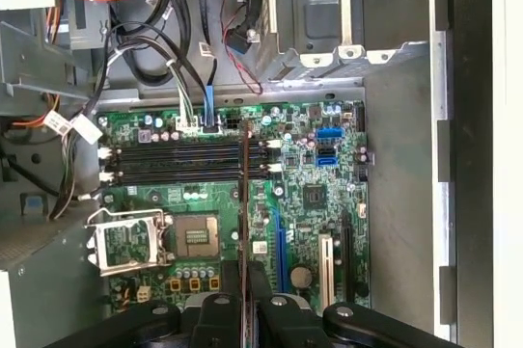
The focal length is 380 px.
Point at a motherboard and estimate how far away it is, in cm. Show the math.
Position in the image: (170, 165)
Opposite edges: (106, 211), (366, 205)
Span in the image = sqrt((366 - 106)^2 + (211 - 205)^2) = 260 px
Real span ≈ 23.7 cm
Distance from the camera = focal length * real span / span in the image = 380 * 23.7 / 260 = 34.6 cm
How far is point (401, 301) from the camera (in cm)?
29.8
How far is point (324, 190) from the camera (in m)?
0.345
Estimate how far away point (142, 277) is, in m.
0.359
